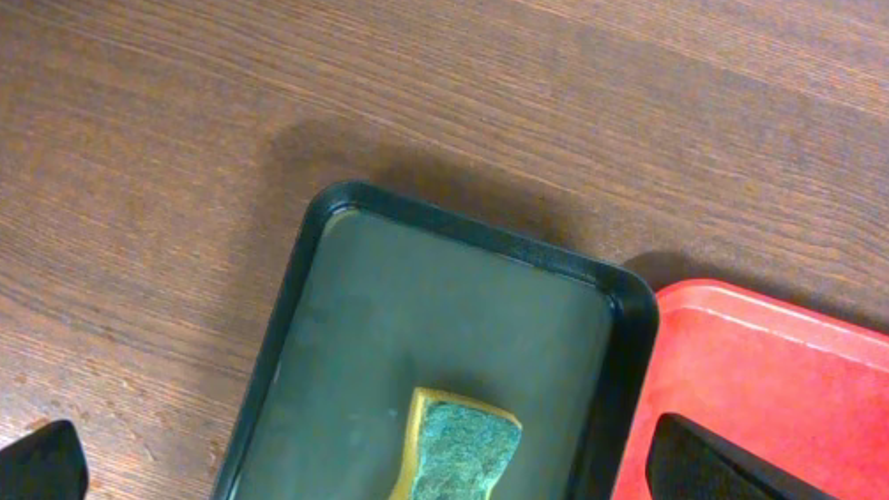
Q: how far are the fingertips from the dark green tray at <430, 301> (metres)?
0.232 meters
fingertips—the sponge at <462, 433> distance (metres)?
0.213 meters
Is the red tray at <799, 384> sitting left or right of the fingertips?
Right
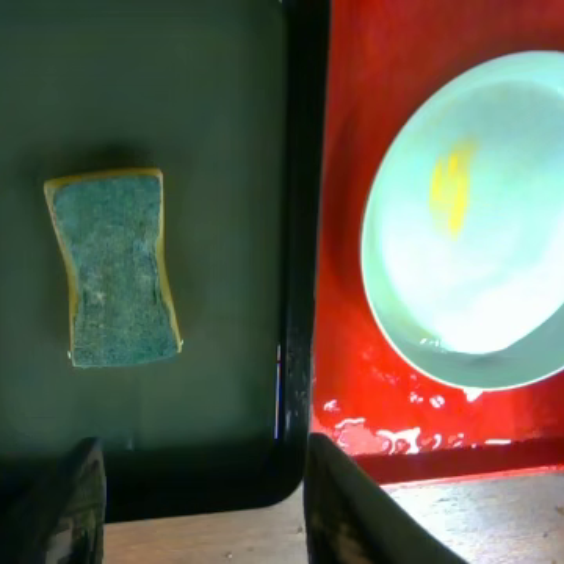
Q: how far are the fingertips from the red tray at <420, 431> (metres)?
0.272 meters
fingertips—the dark green tray at <38, 91> distance (metres)?
0.210 meters
Is the sponge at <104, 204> sitting left or right of the fingertips?
Left
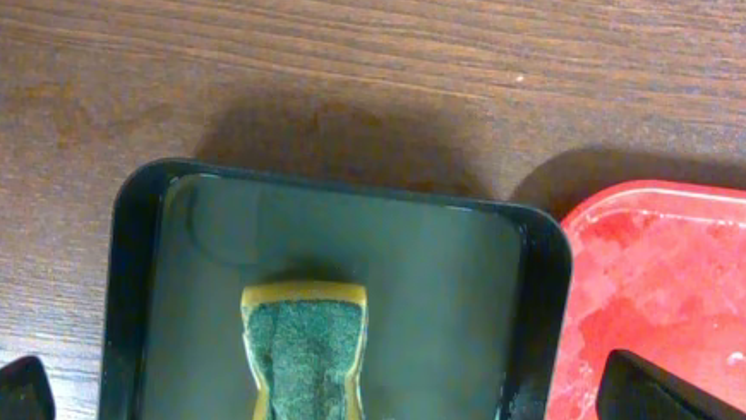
Q: how far are the fingertips from the red tray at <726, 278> (metres)?
0.254 meters
fingertips—the sponge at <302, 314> distance (metres)?
0.145 meters
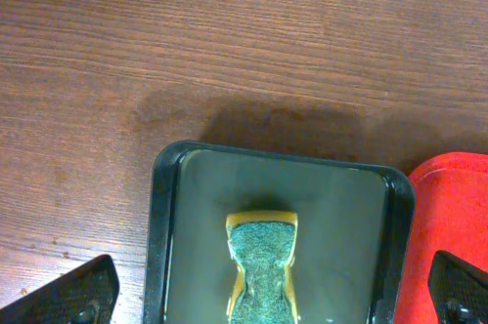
Q: how far are the fingertips from the sponge (metres)?
0.173 meters
